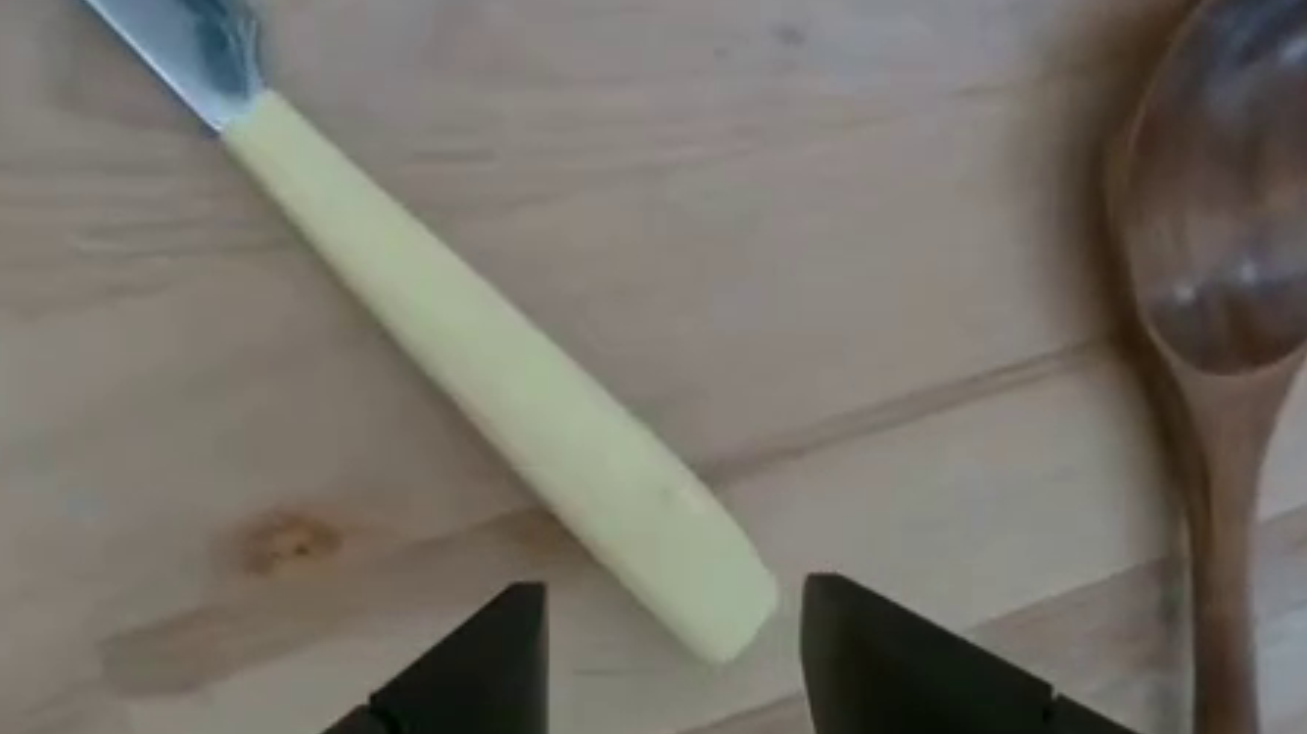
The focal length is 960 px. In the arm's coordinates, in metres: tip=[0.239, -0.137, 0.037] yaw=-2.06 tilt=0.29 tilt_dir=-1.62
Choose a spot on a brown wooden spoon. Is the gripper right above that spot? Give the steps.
Brown wooden spoon: at (1235, 292)
Going straight down, the gripper lands at: (584, 516)
Offset right in the image: about 0.113 m
Offset up in the image: about 0.033 m
Image right, in the arm's axes = (cos(yaw), sin(yaw)) = (cos(-2.06), sin(-2.06)) = (-0.470, -0.883)
Image up, in the arm's axes = (-sin(yaw), cos(yaw)) = (0.883, -0.470)
Move = offset right * image right + offset up * image up = 0.113 * (-0.470, -0.883) + 0.033 * (0.883, -0.470) = (-0.024, -0.115) m
New position = tip + move = (0.239, -0.137) + (-0.024, -0.115) = (0.215, -0.252) m
Length of the move = sqrt((-0.024)^2 + (-0.115)^2) = 0.117 m
Lined up (within 0.02 m)? 0.117 >= 0.02, so no
